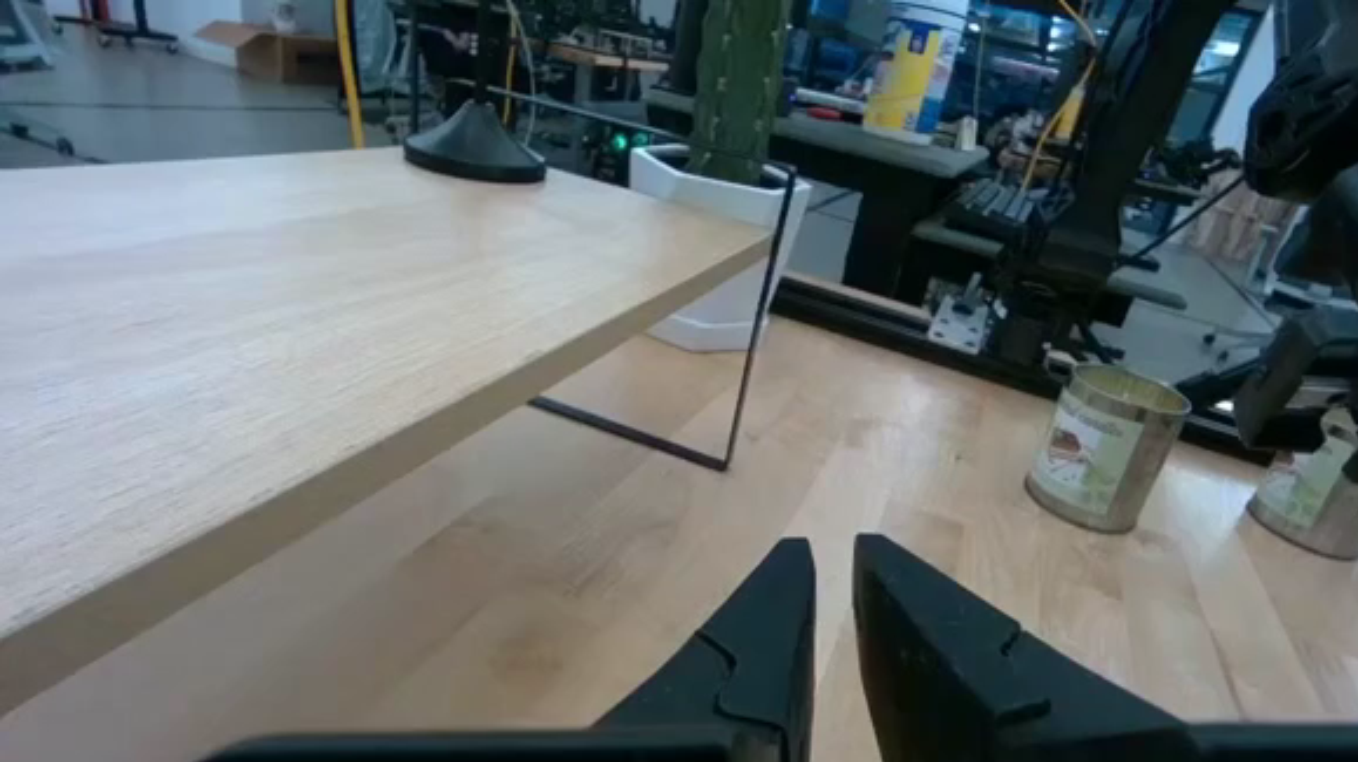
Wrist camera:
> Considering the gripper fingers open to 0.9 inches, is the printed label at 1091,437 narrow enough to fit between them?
No
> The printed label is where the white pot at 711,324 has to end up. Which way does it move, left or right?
right
